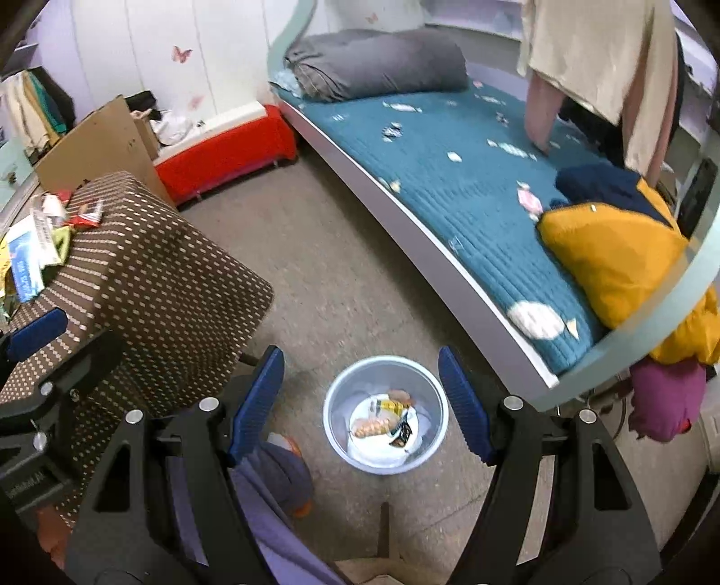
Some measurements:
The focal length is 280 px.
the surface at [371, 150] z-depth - 74.8 cm
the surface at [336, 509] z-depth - 55.1 cm
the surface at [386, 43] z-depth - 96.6 cm
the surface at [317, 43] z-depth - 107.4 cm
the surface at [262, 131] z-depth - 125.9 cm
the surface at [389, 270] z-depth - 101.0 cm
